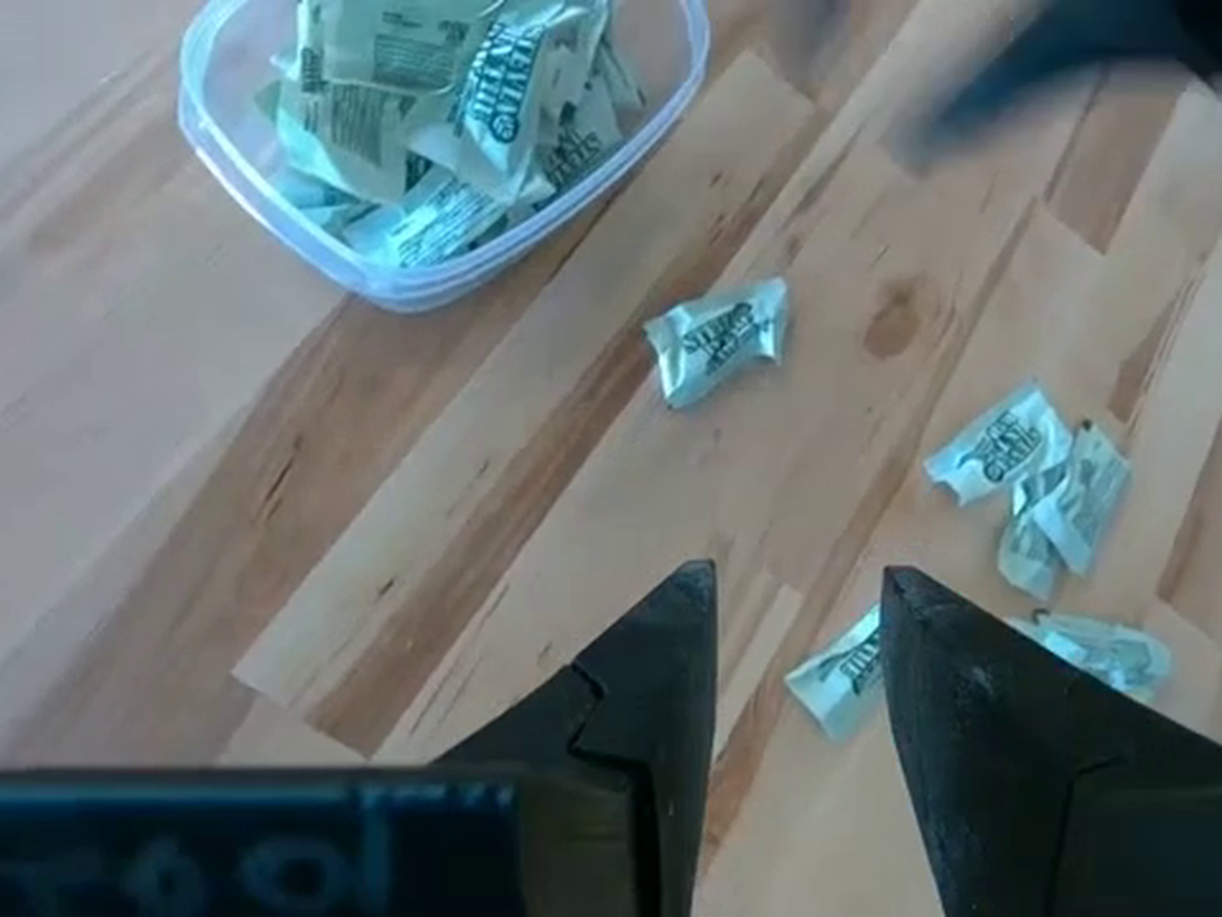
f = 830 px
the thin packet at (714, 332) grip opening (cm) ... 2.9
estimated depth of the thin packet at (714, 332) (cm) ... 28.7
